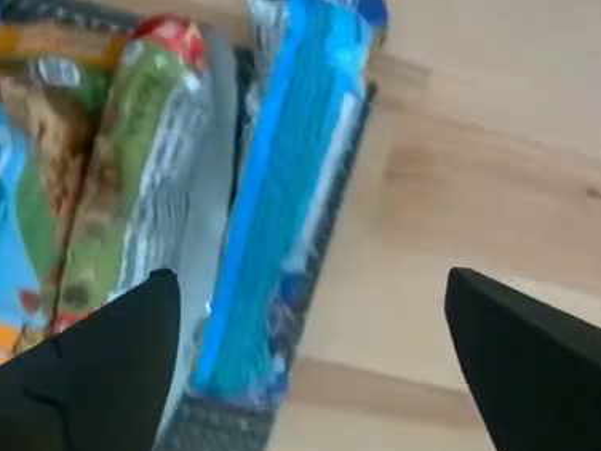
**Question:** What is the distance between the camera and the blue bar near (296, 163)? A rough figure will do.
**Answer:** Approx. 14 cm.

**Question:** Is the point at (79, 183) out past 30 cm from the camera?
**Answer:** No.

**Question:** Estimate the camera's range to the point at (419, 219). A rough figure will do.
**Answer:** Approx. 17 cm.

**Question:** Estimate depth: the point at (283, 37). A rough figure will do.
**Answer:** Approx. 13 cm.

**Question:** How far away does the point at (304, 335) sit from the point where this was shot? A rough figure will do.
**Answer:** Approx. 17 cm.

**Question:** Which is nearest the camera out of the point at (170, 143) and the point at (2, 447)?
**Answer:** The point at (2, 447).

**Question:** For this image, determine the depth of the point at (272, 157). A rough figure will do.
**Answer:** Approx. 14 cm.

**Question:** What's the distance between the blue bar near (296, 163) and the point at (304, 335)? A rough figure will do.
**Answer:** Approx. 6 cm.

